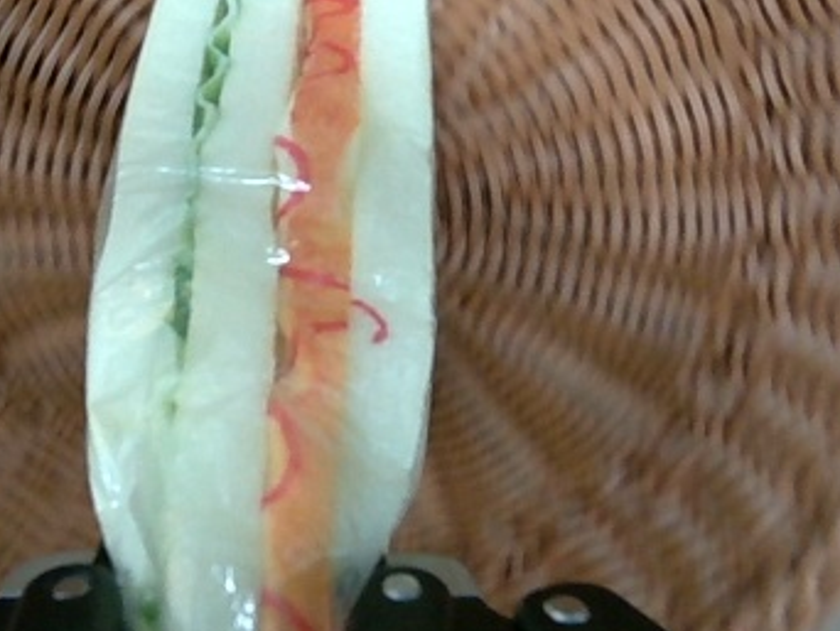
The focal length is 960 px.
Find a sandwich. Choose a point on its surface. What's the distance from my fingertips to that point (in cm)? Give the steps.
Where the fingertips would meet: at (255, 511), depth ≈ 16.3 cm
Sandwich: at (273, 320), depth ≈ 13.2 cm
Forward = object depth - fingertip depth = 13.2 - 16.3 = -3.1 cm
Right of the fingertips ≈ 0.5 cm
Down from the fingertips ≈ -3.7 cm
Straight-line distance = √(forward² + right² + down²) = √((-3.1)² + 0.5² + (-3.7)²) = 4.9 cm
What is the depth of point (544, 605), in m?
0.11
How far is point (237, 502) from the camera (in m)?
0.12
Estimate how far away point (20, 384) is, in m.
0.27
